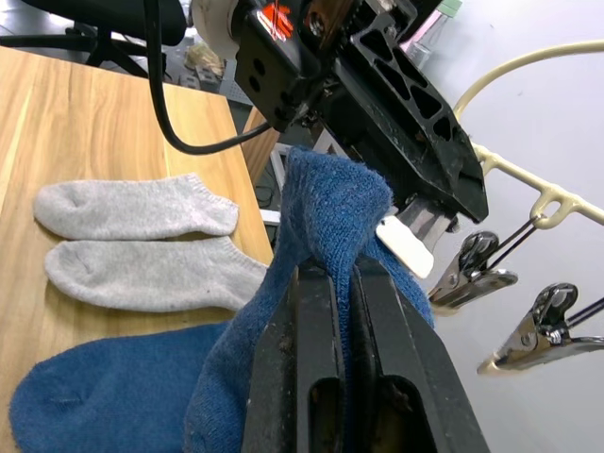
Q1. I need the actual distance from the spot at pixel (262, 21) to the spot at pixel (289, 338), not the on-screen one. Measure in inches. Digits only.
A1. 4.0

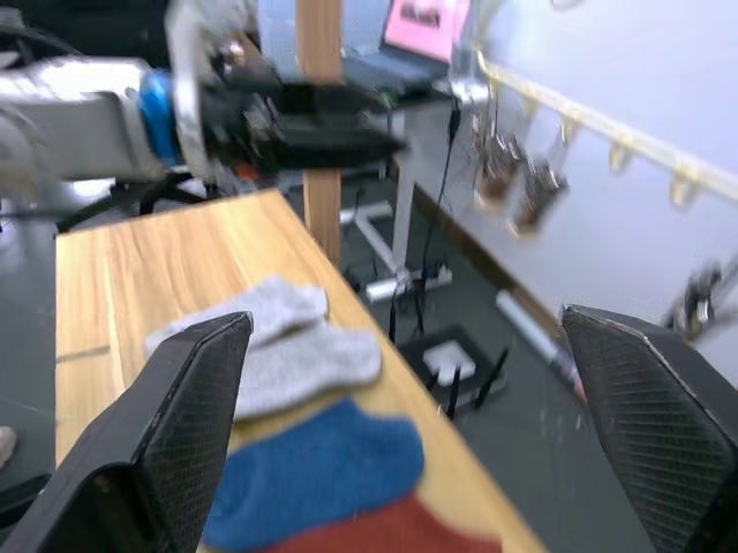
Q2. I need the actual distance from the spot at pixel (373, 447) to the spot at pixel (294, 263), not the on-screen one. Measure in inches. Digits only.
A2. 10.3

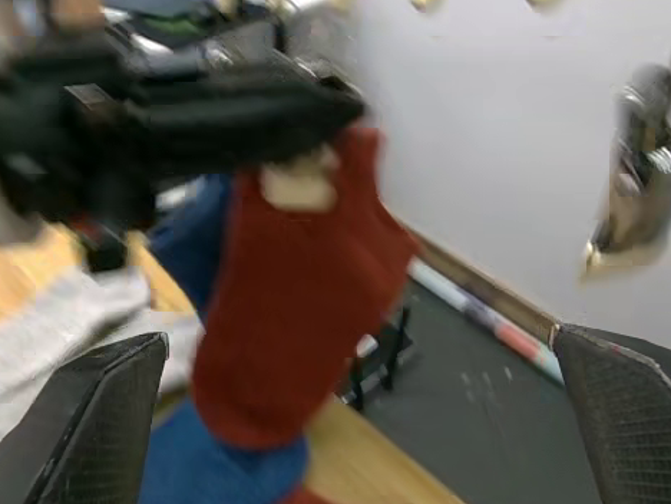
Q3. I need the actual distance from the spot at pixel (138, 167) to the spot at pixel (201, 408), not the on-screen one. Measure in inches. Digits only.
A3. 7.4

